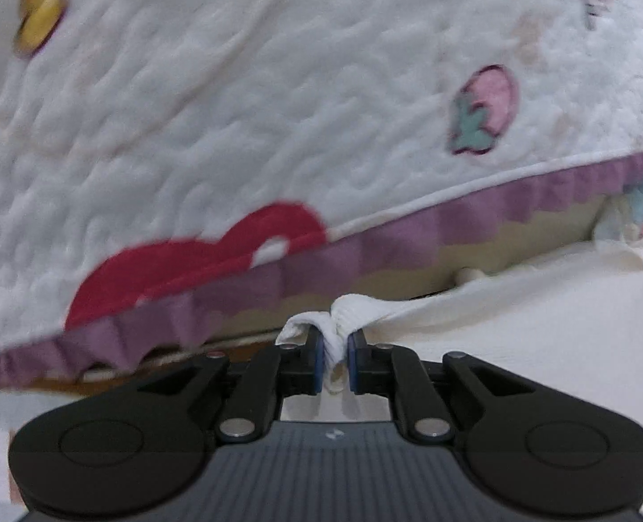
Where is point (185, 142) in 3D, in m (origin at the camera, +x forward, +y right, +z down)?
(0.164, -0.075, -0.065)

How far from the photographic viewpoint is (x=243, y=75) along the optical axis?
6.04 inches

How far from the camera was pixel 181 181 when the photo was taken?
0.18 metres

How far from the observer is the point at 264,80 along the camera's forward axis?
0.520 ft

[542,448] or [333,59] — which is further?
[333,59]

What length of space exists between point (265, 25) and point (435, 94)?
118mm

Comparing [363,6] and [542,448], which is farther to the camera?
[363,6]

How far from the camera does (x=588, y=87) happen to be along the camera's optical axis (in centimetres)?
22.5

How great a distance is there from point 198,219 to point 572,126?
33.9 centimetres

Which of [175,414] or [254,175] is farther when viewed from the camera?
[254,175]

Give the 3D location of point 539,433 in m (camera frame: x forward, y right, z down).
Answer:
(0.051, 0.044, 0.036)

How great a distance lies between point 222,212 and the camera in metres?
0.20

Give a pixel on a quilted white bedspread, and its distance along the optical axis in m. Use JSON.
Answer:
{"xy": [249, 126], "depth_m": 0.171}

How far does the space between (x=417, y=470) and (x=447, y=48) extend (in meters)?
0.23

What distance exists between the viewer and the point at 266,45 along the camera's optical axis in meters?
0.15

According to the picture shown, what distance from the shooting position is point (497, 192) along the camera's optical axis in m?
0.25

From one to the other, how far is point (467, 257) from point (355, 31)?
0.23 meters

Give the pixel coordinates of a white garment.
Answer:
(529, 334)

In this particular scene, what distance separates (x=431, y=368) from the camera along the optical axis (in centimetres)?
9.3
